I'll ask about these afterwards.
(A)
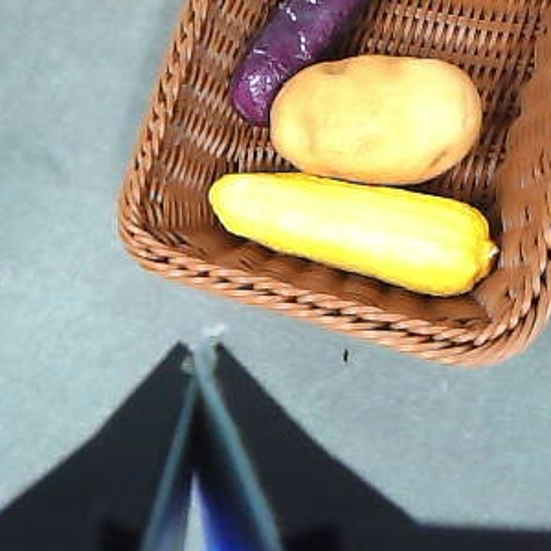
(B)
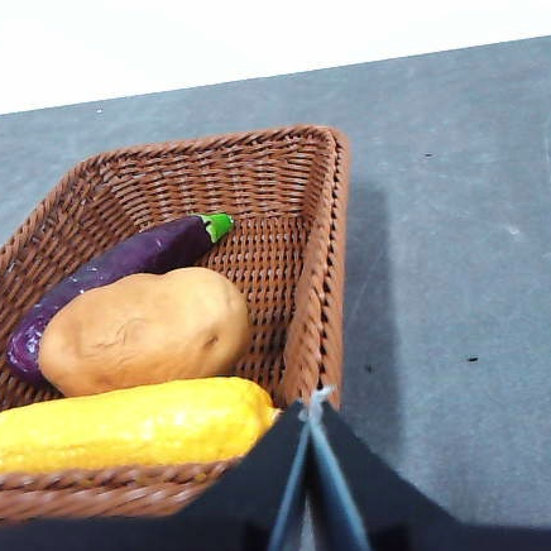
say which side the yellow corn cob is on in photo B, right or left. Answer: left
